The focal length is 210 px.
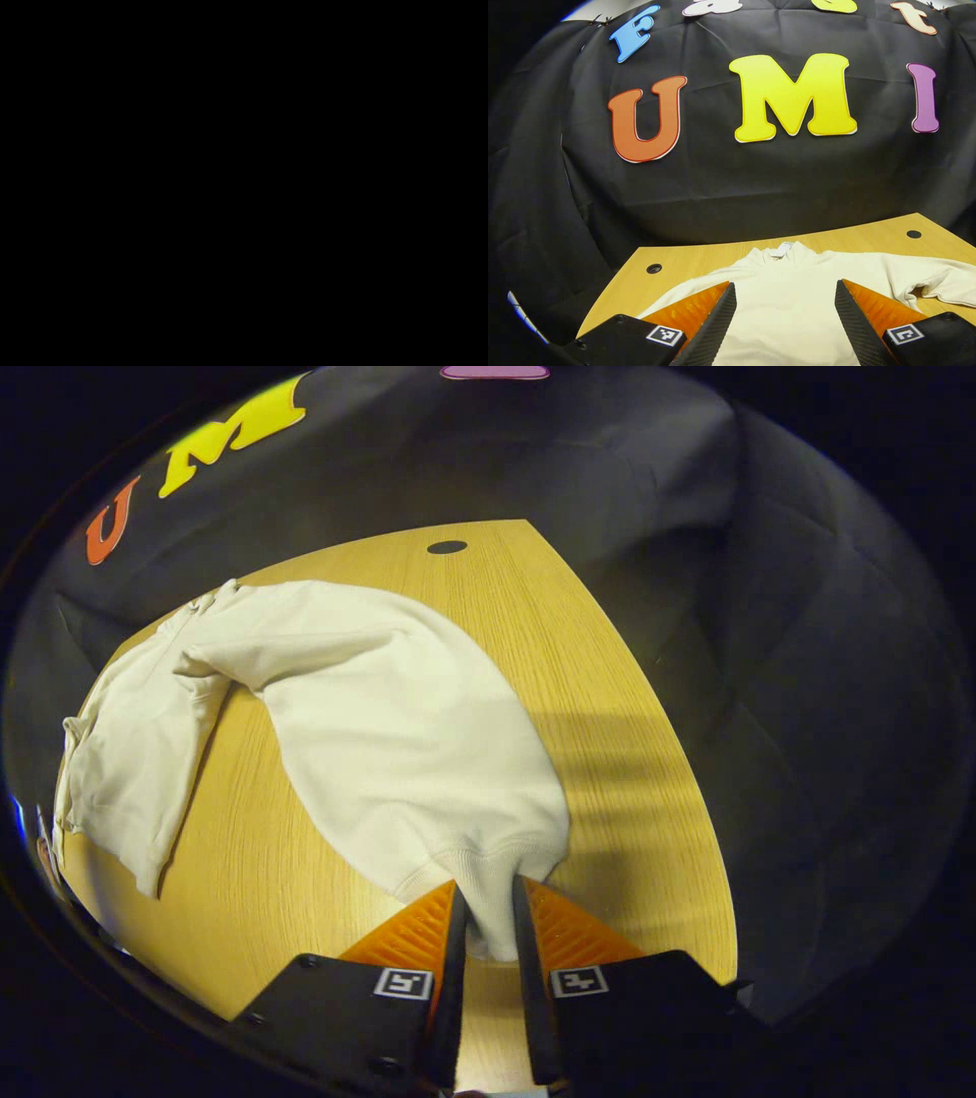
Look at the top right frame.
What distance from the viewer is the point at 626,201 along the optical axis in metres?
0.69

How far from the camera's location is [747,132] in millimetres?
569

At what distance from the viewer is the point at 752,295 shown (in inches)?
14.67

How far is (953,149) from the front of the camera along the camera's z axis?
1.382ft

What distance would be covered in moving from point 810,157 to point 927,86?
53.4 centimetres

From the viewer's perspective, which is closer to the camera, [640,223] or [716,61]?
[716,61]

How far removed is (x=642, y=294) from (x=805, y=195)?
0.57 meters

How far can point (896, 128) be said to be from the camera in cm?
46.9

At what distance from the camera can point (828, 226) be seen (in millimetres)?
601

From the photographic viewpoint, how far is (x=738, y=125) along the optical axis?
57.2 cm

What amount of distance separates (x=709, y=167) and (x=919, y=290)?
65.7 cm

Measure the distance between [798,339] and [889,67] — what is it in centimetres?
83.2

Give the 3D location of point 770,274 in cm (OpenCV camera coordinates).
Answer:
(8.1, 24.8, 44.7)

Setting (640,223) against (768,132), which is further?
(640,223)

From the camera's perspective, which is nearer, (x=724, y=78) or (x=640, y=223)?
(x=724, y=78)

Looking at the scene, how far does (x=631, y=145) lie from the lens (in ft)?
2.14

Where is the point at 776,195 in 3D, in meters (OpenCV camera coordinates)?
(0.129, 0.041, 0.598)

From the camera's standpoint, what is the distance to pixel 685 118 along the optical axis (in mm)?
608

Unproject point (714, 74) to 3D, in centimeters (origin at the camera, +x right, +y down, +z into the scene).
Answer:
(-7.7, -37.5, 55.8)

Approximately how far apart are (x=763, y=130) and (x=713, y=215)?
33.2cm

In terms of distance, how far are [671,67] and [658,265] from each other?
71.6 cm
